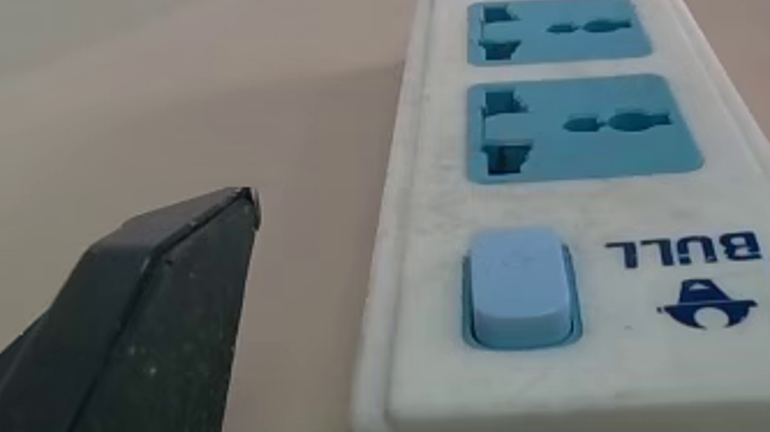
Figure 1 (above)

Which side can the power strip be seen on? right
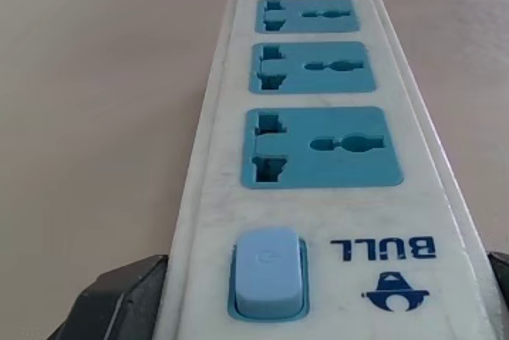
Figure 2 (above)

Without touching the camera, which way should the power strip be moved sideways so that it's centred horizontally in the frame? left
